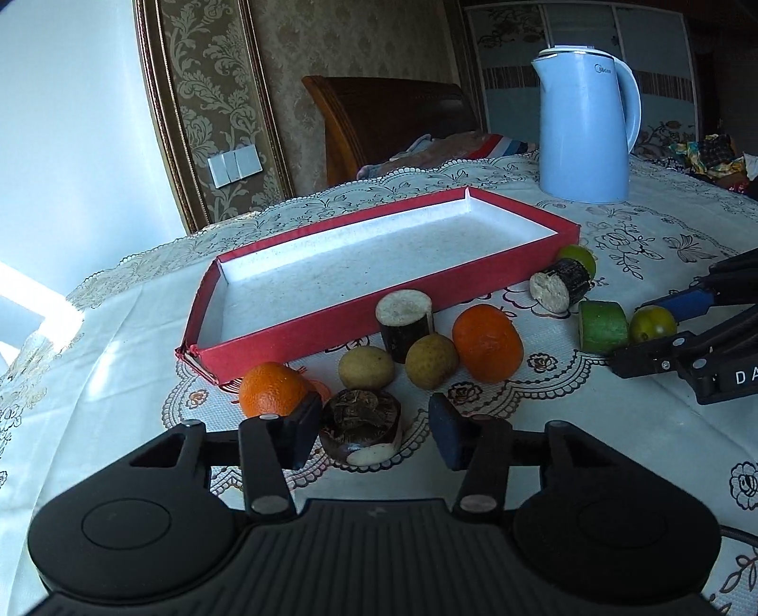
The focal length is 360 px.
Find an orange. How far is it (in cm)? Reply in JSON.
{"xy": [488, 343], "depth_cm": 16.9}
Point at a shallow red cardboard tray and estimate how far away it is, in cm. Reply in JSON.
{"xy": [425, 219], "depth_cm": 41.1}
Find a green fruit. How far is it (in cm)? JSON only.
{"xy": [651, 321], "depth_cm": 16.2}
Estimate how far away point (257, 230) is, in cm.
54.8
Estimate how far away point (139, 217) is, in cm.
72.2
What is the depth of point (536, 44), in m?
2.403
